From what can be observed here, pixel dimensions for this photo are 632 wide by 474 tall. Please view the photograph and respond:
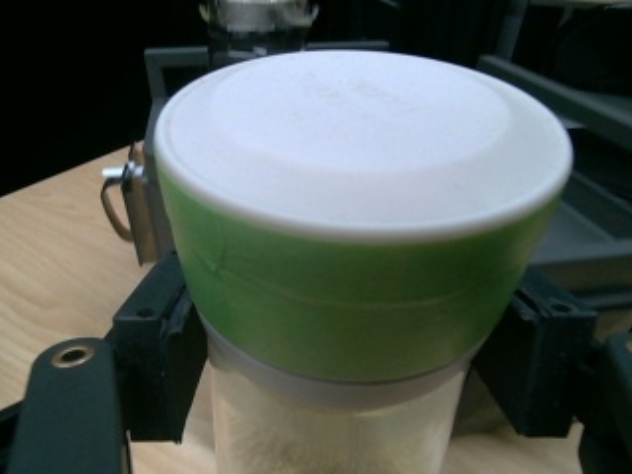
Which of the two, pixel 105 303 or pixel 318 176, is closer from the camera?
pixel 318 176

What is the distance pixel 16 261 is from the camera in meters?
0.32

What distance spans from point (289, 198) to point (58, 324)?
279mm

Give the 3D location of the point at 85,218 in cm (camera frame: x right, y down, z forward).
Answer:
(-20.3, -1.7, 36.8)

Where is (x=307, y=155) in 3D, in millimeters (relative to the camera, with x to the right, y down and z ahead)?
(-1, -11, 56)

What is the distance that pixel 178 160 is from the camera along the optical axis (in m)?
0.06

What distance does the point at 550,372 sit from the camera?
72 mm

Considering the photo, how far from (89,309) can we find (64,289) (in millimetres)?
32

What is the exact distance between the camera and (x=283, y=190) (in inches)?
2.00

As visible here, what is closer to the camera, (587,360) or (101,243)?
(587,360)

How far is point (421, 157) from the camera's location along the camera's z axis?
5.7 cm

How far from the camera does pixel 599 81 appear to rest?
0.95m

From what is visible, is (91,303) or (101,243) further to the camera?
(101,243)

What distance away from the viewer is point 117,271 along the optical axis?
0.31 m

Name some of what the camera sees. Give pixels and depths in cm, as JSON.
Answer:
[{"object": "jar", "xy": [350, 237], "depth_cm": 4.7}]

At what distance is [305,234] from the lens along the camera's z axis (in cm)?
4.8

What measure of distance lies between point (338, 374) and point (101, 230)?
0.35 meters
